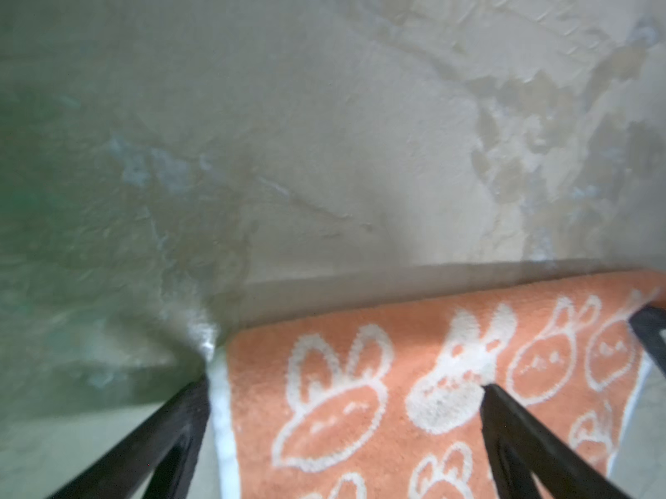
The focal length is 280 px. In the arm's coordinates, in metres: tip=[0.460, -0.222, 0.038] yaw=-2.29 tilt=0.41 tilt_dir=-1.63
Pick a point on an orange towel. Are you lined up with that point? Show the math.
Orange towel: at (357, 390)
Spot straight below the gripper: (333, 382)
Gap right in the image ≈ 0.010 m
Gap up in the image ≈ -0.007 m
Image right, in the arm's axes = (cos(yaw), sin(yaw)) = (cos(-2.29), sin(-2.29)) = (-0.659, -0.752)
Image up, in the arm's axes = (-sin(yaw), cos(yaw)) = (0.752, -0.659)
Move = gap right × image right + gap up × image up = 0.010 × (-0.659, -0.752) + (-0.007) × (0.752, -0.659) = (-0.012, -0.003) m
Goal = tip + move = (0.460, -0.222) + (-0.012, -0.003) = (0.448, -0.225) m
Distance to move = √((-0.012)² + (-0.003)²) = 0.012 m
Lined up (within 0.02 m)? 0.012 < 0.02, so yes
